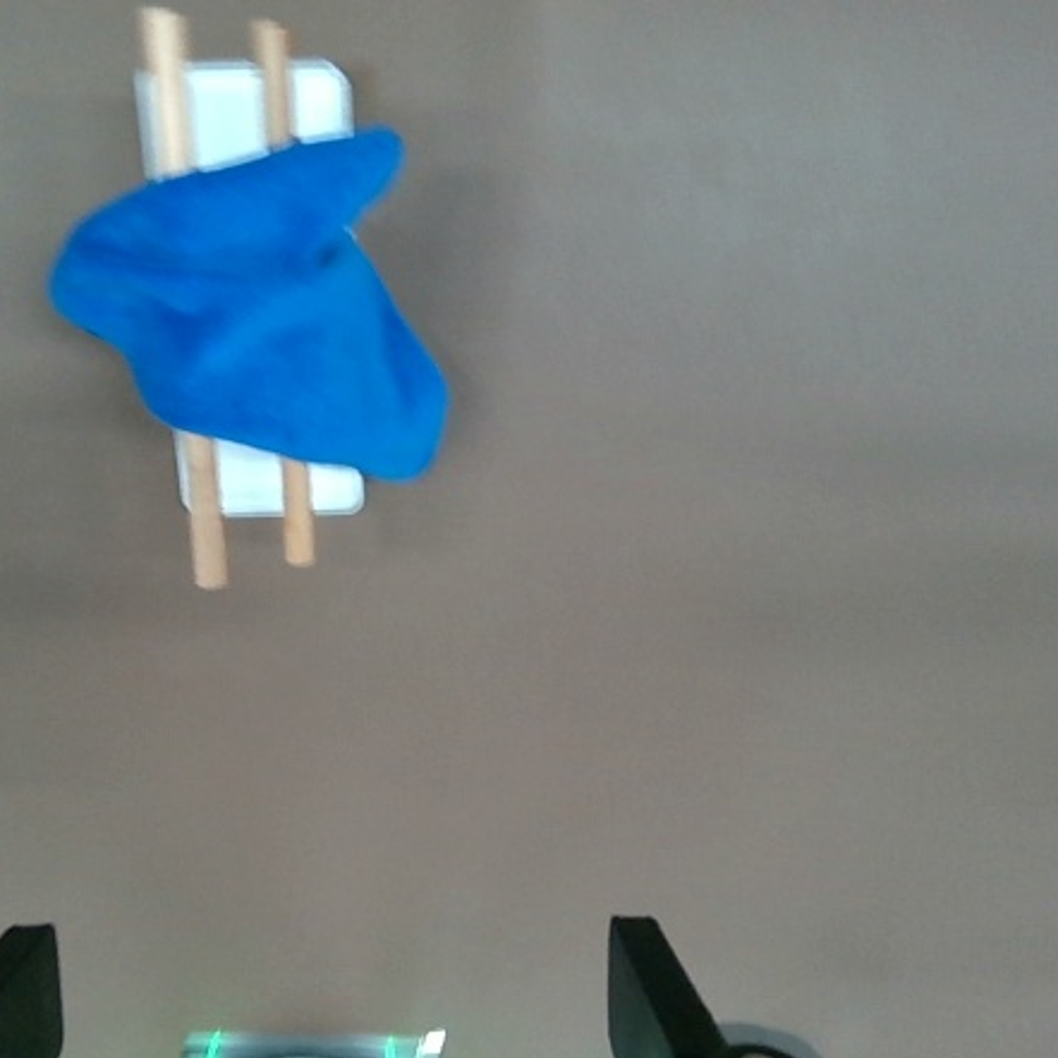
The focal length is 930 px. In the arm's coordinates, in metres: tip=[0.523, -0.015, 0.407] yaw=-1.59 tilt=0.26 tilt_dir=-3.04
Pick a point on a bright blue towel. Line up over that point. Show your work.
Bright blue towel: at (259, 300)
Where the gripper would land: (355, 457)
Error right in the picture ≈ -0.036 m
Error up in the picture ≈ 0.096 m
Picture right, in the arm's axes = (cos(yaw), sin(yaw)) = (cos(-1.59), sin(-1.59)) = (-0.019, -1.000)
Picture up, in the arm's axes = (-sin(yaw), cos(yaw)) = (1.000, -0.019)
Move = error right * picture right + error up * picture up = -0.036 * (-0.019, -1.000) + 0.096 * (1.000, -0.019) = (0.097, 0.034) m
New position = tip + move = (0.523, -0.015) + (0.097, 0.034) = (0.620, 0.019) m
Length of the move = sqrt(0.097^2 + 0.034^2) = 0.103 m
Lined up before the move (within 0.02 m)? 0.103 >= 0.02, so no
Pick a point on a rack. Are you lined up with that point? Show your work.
Rack: at (207, 515)
Where the gripper would land: (355, 457)
Error right in the picture ≈ -0.067 m
Error up in the picture ≈ 0.002 m
Picture right, in the arm's axes = (cos(yaw), sin(yaw)) = (cos(-1.59), sin(-1.59)) = (-0.019, -1.000)
Picture up, in the arm's axes = (-sin(yaw), cos(yaw)) = (1.000, -0.019)
Move = error right * picture right + error up * picture up = -0.067 * (-0.019, -1.000) + 0.002 * (1.000, -0.019) = (0.003, 0.067) m
New position = tip + move = (0.523, -0.015) + (0.003, 0.067) = (0.526, 0.052) m
Length of the move = sqrt(0.003^2 + 0.067^2) = 0.067 m
Lined up (within 0.02 m)? 0.067 >= 0.02, so no
